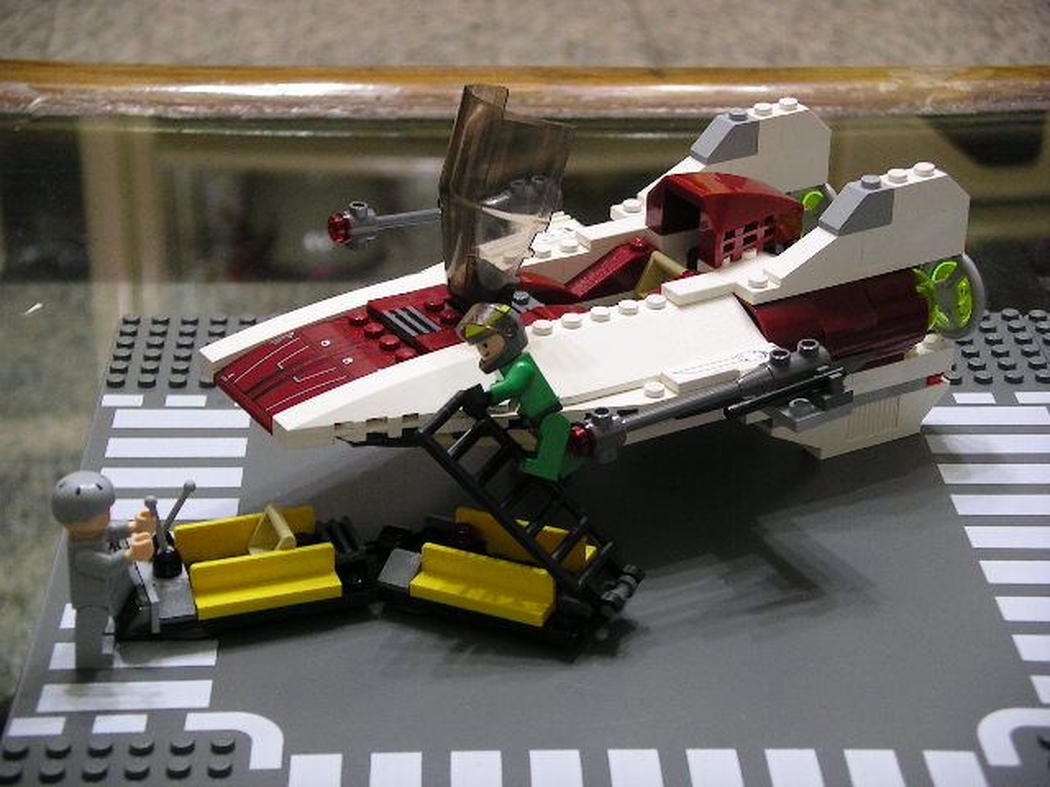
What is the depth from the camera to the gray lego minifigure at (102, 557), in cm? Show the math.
Edge pixels: (79, 470), (109, 666)
True size across the line of sight ≈ 4.2 cm
Size in the image = sqrt((109 - 79)^2 + (666 - 470)^2) = 198 px
Focal length ≈ 2550 px
Distance from the camera = focal length * true size / size in the image = 2550 * 4.2 / 198 = 54.1 cm
